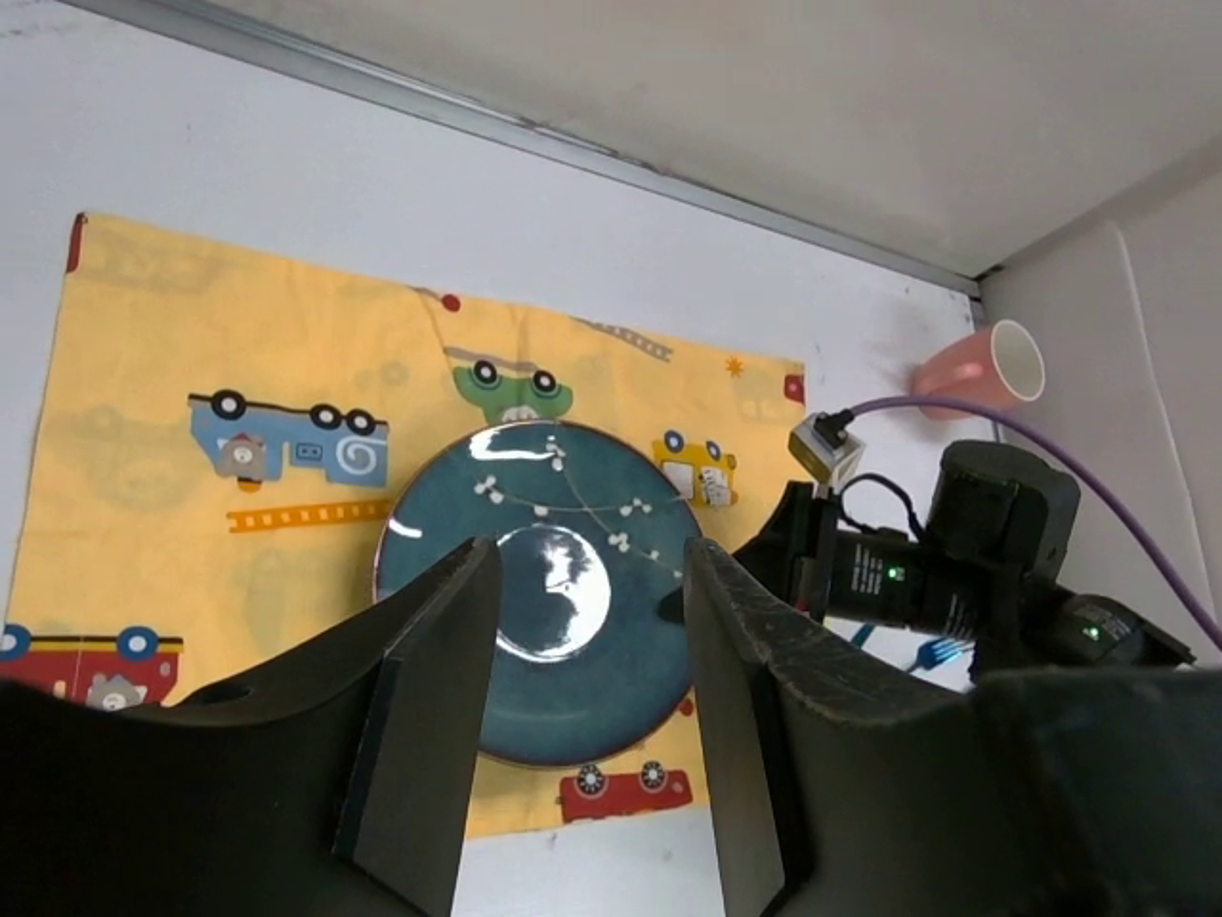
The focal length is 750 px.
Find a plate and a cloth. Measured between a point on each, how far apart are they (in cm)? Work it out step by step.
Plate: at (592, 526), depth ≈ 53.6 cm
Cloth: at (176, 526), depth ≈ 41.5 cm
Offset across the image ≈ 23.0 cm
Depth offset = 53.6 − 41.5 = 12.1 cm
Total distance = √(offset across the image² + depth offset²) = √(23.0² + 12.1²) = 26.0 cm
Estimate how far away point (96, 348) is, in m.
0.416
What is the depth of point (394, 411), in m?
0.494
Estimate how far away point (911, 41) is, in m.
0.566
